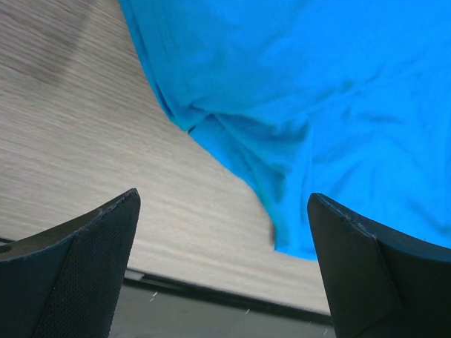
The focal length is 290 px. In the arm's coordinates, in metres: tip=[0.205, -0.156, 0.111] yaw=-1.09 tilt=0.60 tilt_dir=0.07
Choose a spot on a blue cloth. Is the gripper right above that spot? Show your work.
Blue cloth: at (327, 88)
Spot straight below the gripper: (196, 146)
Offset right in the image ≈ 0.110 m
Offset up in the image ≈ 0.046 m
Image right, in the arm's axes = (cos(yaw), sin(yaw)) = (cos(-1.09), sin(-1.09)) = (0.462, -0.887)
Image up, in the arm's axes = (-sin(yaw), cos(yaw)) = (0.887, 0.462)
Move = offset right × image right + offset up × image up = 0.110 × (0.462, -0.887) + 0.046 × (0.887, 0.462) = (0.092, -0.076) m
Goal = tip + move = (0.205, -0.156) + (0.092, -0.076) = (0.297, -0.232) m
Length of the move = √(0.092² + (-0.076)²) = 0.119 m
Lined up (within 0.02 m)? 0.119 ≥ 0.02, so no
